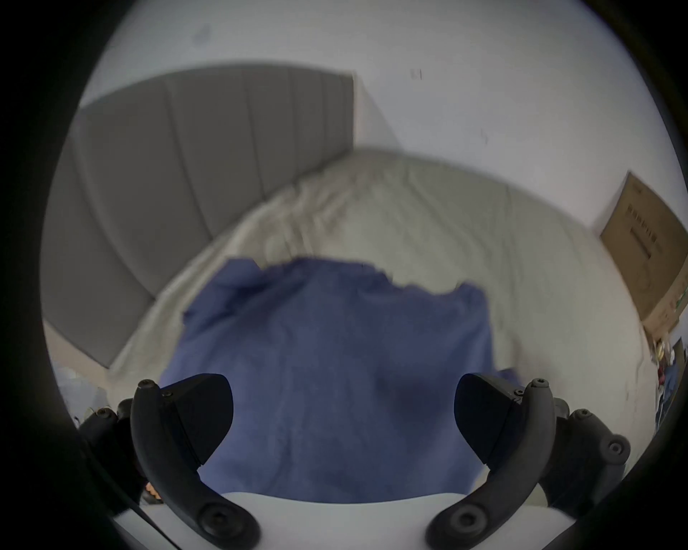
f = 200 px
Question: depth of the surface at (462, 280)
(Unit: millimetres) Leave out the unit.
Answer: 278

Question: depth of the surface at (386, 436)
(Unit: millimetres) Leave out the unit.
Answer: 149

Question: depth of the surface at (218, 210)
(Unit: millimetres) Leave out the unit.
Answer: 329

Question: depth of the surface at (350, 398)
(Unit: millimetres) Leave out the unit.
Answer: 177

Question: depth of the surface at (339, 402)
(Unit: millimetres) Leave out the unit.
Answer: 174

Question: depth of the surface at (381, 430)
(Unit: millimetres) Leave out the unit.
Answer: 154

